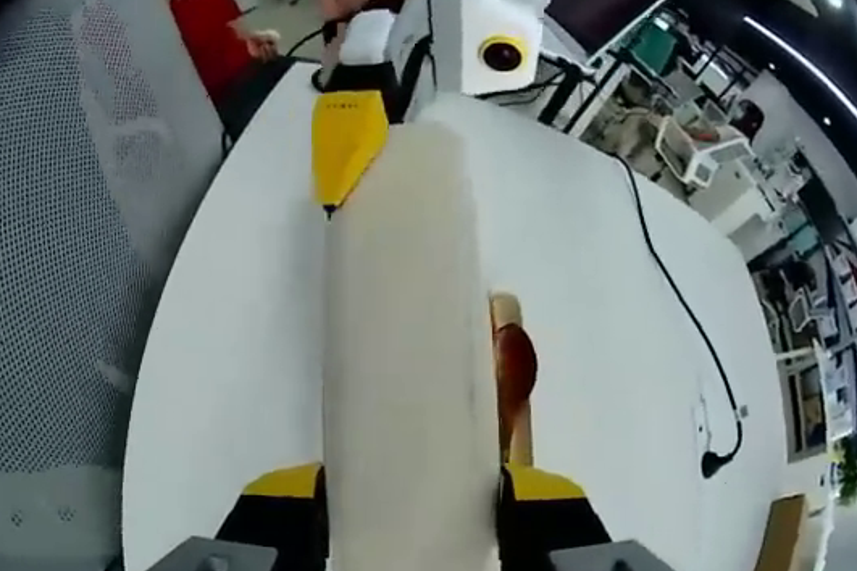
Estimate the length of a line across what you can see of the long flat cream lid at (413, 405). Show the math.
Real size ≈ 5.3 cm
Edge pixels: (324, 410), (496, 402)
Apparent size = √((496 - 324)² + (410 - 402)²) = 172 px
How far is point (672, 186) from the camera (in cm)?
221.1
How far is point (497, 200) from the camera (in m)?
0.35
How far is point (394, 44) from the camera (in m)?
0.12
